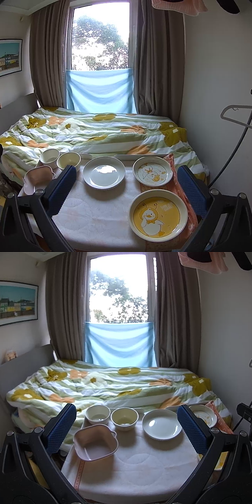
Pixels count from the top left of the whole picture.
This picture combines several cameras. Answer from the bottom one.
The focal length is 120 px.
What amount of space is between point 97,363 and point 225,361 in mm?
1648

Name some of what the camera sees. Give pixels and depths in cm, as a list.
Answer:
- pink square dish (95,443): 41.3 cm
- yellow bowl (125,418): 52.7 cm
- cloth-covered table (137,471): 30.4 cm
- flowered quilt (108,386): 116.3 cm
- white bowl (97,414): 55.6 cm
- plain white plate (162,424): 49.3 cm

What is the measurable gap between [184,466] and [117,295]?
2024mm

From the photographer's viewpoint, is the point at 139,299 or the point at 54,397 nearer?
the point at 54,397

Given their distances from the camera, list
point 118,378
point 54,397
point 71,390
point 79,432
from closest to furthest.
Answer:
point 79,432
point 54,397
point 71,390
point 118,378

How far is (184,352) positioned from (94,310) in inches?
57.59

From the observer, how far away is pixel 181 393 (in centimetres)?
93.8

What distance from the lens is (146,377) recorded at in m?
1.25

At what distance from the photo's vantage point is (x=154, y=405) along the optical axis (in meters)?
0.88

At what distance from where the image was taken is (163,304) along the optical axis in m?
1.33

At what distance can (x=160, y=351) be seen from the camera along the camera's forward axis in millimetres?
1580

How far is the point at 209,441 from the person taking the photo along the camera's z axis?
6.1cm

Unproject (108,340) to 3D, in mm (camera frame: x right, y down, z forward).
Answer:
(-251, -529, 1616)

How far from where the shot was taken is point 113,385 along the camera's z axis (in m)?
1.16

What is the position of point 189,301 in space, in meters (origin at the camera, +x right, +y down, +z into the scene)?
(0.847, -1.005, 1.196)

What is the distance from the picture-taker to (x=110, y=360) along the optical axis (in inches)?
66.18

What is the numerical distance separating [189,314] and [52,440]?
1737 millimetres

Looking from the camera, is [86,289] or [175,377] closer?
[175,377]
